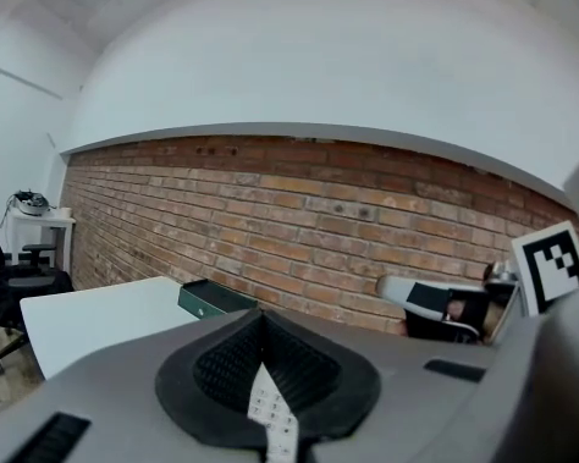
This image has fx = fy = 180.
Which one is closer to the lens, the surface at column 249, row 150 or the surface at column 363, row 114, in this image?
the surface at column 363, row 114
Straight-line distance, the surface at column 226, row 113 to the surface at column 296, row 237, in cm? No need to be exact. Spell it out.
fifty-two centimetres
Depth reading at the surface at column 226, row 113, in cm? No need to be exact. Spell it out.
fifty-seven centimetres
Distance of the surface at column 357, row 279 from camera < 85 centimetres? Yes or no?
yes
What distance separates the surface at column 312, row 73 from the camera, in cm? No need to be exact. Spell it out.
fifty-one centimetres
